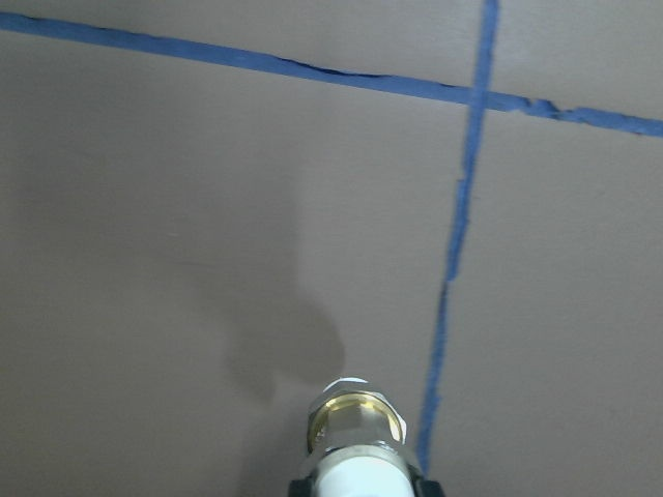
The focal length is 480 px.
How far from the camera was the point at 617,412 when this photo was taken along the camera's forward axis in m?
0.28

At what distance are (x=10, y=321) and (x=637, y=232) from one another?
0.35m

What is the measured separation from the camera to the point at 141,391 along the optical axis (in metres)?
0.26

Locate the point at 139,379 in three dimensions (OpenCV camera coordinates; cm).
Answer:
(-10.4, 6.9, 26.1)

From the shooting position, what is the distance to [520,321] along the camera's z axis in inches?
10.87

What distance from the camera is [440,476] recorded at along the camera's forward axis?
273 millimetres

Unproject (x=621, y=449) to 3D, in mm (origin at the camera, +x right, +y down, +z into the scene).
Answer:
(170, 117, 281)

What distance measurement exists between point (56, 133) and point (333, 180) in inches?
5.90

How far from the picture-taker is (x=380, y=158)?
269mm

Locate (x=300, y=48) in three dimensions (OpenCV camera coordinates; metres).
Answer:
(-0.017, -0.112, 0.265)

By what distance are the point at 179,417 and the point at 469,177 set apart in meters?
0.21

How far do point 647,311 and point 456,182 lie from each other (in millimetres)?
137

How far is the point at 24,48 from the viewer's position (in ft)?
0.83

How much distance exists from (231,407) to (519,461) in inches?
6.58

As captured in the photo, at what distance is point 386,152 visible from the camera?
0.884 feet

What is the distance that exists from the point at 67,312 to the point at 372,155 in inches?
7.30

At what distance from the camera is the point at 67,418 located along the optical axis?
0.26m

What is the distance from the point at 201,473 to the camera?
263mm
